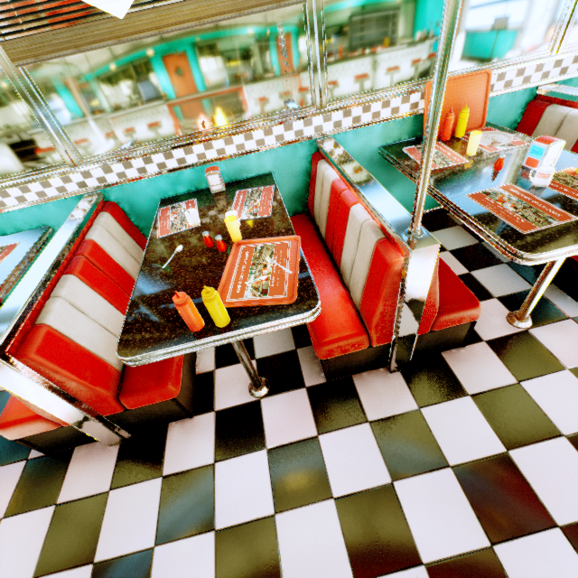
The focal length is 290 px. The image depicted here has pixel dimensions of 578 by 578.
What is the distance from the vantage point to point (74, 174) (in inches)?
90.8

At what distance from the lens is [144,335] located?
1.42 metres

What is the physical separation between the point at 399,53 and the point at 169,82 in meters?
1.73

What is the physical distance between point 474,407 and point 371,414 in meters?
0.63

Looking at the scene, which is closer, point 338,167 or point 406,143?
point 338,167

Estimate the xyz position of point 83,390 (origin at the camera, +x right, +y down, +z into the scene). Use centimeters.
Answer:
(-113, 56, 159)

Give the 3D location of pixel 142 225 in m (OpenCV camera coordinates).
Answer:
(-1.37, -0.59, 2.70)

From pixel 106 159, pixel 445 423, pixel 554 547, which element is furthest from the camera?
pixel 106 159

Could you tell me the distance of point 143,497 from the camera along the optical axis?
68.3 inches

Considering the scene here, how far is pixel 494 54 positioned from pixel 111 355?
3640 mm

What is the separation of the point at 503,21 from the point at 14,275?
13.4 feet

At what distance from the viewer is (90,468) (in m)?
1.90

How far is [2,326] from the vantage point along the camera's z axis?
4.45 feet

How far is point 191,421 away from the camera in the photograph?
2020mm

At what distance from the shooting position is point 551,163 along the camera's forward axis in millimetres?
1868

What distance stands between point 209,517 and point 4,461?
5.28 ft

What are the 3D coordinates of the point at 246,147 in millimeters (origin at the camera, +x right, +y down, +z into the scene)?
(-357, -1178, 2408)

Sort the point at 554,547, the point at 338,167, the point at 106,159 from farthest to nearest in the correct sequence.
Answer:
1. the point at 106,159
2. the point at 338,167
3. the point at 554,547

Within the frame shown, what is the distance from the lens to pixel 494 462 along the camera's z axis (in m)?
1.58

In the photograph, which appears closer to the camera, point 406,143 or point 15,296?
point 15,296

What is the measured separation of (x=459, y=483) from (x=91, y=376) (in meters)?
2.09

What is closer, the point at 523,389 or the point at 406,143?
the point at 523,389

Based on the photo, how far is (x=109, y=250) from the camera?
2.18 meters
